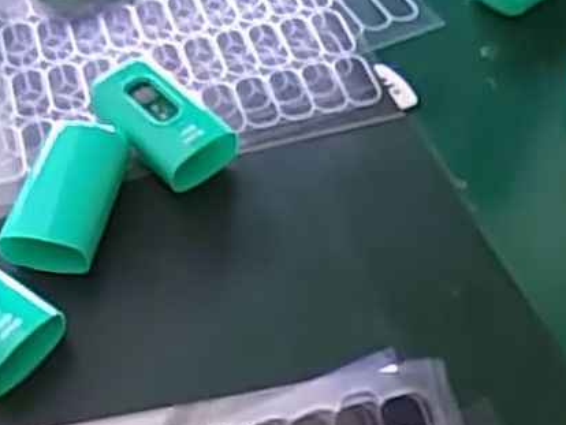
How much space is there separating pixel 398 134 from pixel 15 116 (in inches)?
6.92

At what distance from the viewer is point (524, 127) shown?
485 millimetres

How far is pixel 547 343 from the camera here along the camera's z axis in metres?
0.356

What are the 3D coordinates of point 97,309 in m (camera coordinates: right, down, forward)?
(-0.073, 0.038, 0.364)

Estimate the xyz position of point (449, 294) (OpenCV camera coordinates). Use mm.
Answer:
(67, 33, 367)

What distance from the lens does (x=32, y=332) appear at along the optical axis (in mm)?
333

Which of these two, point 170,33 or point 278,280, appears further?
point 170,33

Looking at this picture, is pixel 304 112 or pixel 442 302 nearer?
pixel 442 302

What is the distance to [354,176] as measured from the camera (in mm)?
403

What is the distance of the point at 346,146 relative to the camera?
41.2 centimetres

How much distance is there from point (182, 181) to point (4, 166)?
8.1 cm

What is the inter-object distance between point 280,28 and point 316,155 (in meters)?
0.083

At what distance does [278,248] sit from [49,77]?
0.145 meters

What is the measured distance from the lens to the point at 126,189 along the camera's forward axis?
0.400m

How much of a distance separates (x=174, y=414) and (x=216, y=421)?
1.5cm

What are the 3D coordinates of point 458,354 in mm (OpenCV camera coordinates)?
(66, 53, 347)

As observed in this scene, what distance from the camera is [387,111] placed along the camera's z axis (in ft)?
1.411

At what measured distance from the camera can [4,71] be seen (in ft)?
1.434

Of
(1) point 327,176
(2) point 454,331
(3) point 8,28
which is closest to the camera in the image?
(2) point 454,331

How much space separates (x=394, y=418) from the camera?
0.322 m

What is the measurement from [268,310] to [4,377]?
10.2cm

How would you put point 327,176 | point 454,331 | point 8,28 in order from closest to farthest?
point 454,331, point 327,176, point 8,28

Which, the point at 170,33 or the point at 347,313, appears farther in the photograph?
the point at 170,33
